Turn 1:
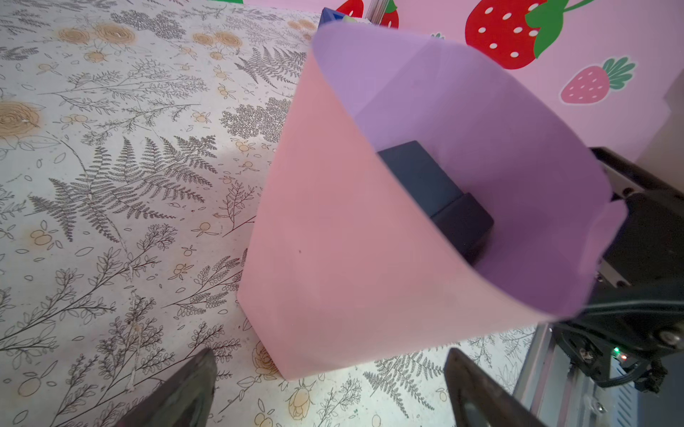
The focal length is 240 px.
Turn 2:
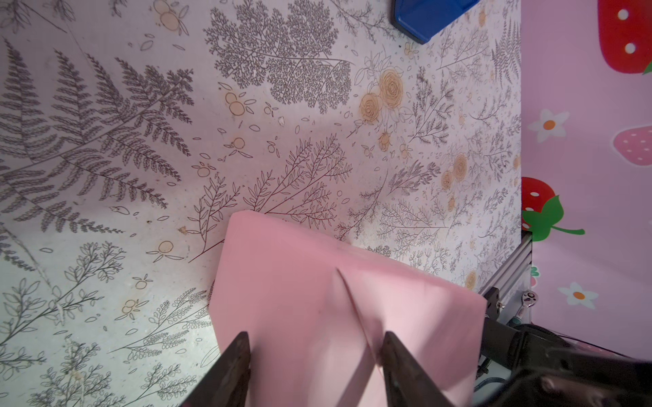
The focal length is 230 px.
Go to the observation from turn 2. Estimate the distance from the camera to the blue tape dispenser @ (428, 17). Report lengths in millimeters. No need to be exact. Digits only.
238
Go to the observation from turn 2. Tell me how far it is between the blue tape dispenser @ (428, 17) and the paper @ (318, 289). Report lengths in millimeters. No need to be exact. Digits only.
293
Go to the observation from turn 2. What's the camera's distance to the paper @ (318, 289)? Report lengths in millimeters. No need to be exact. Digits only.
80
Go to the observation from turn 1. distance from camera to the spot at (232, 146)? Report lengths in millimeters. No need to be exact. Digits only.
283
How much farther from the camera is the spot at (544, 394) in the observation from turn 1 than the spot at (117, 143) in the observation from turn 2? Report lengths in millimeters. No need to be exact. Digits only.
121
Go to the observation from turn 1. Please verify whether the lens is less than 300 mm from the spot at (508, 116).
yes
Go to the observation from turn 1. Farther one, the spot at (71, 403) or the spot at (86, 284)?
spot at (86, 284)
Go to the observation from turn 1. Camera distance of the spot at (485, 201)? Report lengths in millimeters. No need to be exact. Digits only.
161
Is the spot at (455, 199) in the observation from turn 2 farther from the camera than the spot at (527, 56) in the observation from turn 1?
no
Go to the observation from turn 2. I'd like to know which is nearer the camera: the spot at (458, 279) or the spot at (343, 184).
spot at (343, 184)
